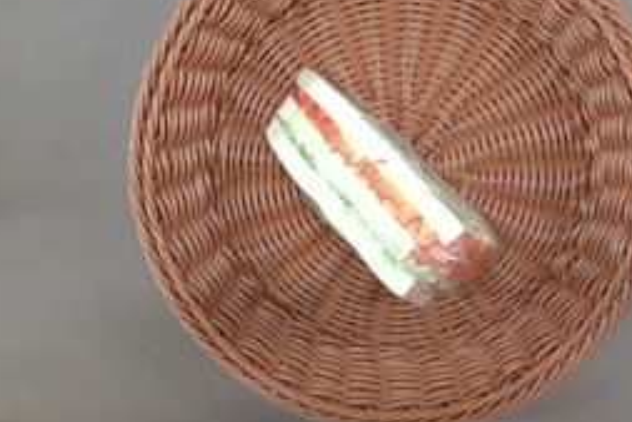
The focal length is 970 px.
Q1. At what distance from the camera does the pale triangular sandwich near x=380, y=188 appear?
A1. Maybe 48.2 cm.

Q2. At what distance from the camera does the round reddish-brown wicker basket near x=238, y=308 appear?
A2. Maybe 57.1 cm.

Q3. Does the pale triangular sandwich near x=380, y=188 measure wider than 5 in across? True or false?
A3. false

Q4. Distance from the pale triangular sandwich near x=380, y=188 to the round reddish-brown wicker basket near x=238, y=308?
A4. Around 13.7 cm.

